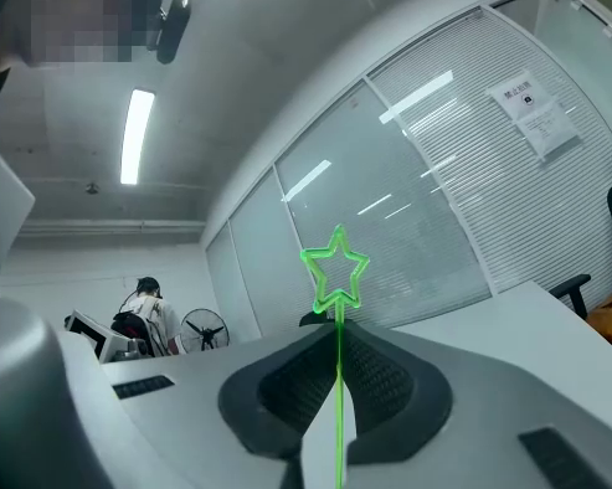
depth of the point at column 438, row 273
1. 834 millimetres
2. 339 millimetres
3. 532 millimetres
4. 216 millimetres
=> 1.
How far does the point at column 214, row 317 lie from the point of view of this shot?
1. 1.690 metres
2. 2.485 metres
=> 2.
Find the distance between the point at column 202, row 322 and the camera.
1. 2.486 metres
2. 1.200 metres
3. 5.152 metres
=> 1.
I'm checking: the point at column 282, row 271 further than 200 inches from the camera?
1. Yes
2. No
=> 2.
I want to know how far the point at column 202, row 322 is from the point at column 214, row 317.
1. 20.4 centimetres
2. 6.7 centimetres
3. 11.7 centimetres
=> 1.
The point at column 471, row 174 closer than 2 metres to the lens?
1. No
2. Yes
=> 2.
